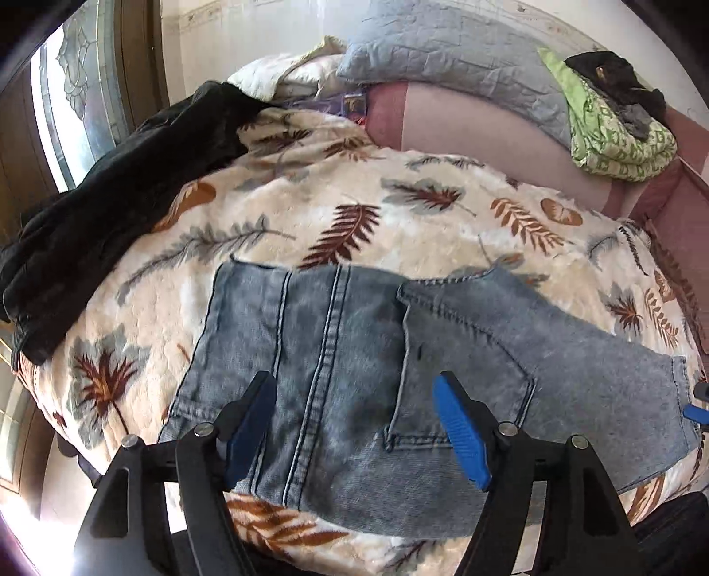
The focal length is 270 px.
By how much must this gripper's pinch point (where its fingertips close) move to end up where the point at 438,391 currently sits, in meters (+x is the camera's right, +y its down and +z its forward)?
(0.037, 0.003, -0.021)

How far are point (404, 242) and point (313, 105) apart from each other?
1.647 ft

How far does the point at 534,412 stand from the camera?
169mm

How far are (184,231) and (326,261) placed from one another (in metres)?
0.193

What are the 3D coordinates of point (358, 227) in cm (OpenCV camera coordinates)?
(0.7, -9.4, 32.4)

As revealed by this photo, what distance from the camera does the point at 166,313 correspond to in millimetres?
220

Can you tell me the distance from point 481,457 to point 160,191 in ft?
1.577

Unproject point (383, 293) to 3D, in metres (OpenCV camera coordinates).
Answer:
(0.023, -0.008, 0.206)

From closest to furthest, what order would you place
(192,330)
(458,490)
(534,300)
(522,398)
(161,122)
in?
(458,490), (522,398), (192,330), (534,300), (161,122)

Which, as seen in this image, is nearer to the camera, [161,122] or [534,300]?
[534,300]

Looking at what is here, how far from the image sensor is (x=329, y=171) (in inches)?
16.26

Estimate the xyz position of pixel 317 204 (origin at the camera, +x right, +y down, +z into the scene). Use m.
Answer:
(-0.049, -0.136, 0.347)

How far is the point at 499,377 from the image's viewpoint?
0.630 ft

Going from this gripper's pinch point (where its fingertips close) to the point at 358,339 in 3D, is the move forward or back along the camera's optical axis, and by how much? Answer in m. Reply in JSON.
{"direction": "forward", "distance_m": 0.050}

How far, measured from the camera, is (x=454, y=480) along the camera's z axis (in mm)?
132

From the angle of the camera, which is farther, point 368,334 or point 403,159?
point 403,159

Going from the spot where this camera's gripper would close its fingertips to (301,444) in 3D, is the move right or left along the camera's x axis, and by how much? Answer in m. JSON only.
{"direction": "left", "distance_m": 0.030}

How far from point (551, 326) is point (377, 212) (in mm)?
257

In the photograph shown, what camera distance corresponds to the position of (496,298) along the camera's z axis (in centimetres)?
23.9

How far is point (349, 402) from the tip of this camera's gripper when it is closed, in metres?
0.034

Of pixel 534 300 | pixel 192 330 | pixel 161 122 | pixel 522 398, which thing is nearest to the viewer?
pixel 522 398

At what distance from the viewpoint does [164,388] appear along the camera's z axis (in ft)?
0.573

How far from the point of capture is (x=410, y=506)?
0.121 metres

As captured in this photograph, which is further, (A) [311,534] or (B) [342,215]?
(B) [342,215]

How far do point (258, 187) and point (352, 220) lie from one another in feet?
0.551

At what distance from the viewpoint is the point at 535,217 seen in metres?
0.379

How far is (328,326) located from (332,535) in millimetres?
148
